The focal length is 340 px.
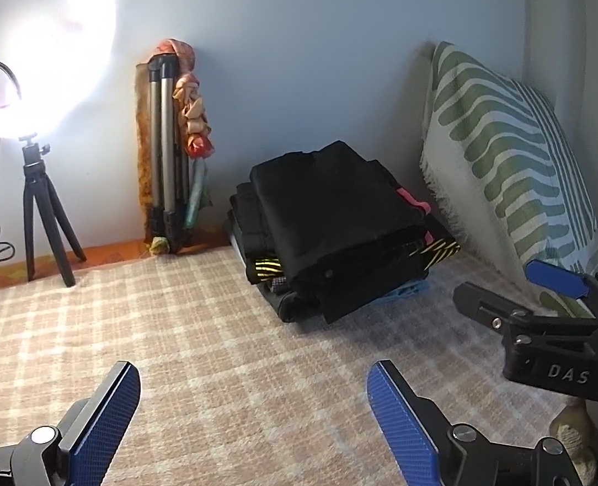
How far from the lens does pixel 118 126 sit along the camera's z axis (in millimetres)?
443

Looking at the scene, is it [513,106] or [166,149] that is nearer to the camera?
[166,149]

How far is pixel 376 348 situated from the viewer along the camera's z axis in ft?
1.22

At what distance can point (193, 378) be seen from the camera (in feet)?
0.99

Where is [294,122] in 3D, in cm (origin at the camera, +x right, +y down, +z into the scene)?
(-0.3, -22.0, 59.4)

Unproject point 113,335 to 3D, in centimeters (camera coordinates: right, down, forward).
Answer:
(-21.0, 10.3, 33.2)

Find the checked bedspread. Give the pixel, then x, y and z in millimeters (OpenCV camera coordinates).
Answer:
(206, 348), at (-98, 113, 339)

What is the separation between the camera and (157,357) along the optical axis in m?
0.32

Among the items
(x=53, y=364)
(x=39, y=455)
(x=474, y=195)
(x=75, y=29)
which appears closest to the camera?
(x=39, y=455)

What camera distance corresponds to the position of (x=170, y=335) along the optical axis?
349 mm

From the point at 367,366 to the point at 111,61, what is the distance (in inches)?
20.87

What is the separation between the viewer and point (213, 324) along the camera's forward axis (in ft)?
1.23

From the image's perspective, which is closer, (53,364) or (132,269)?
(53,364)

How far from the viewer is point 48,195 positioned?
1.207 ft

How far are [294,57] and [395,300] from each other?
1.424ft

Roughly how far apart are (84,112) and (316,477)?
54.0 centimetres

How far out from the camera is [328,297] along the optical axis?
36.3 centimetres

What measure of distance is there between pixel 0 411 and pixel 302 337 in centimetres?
34.6
